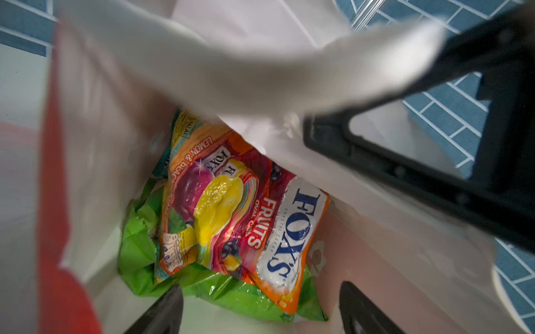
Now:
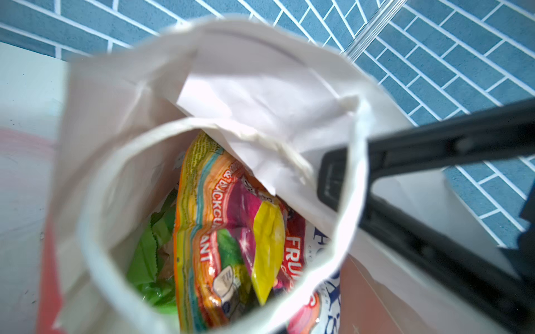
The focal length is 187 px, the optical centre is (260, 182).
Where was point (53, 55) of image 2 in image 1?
[44, 55]
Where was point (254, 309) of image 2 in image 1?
moved
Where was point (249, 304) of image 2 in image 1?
moved
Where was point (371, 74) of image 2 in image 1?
hidden
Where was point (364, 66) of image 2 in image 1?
hidden
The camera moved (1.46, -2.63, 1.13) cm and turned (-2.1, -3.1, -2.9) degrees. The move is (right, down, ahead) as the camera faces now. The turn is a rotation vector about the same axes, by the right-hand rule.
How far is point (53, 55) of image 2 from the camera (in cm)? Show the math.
Match in image 1: (44, 55)
Lens distortion: small, but non-square pixels can throw off triangulation
Depth by eye ≈ 30.1 cm
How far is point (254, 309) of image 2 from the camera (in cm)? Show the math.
Match in image 1: it moved, so can't triangulate
Depth by eye ≈ 7.2 cm
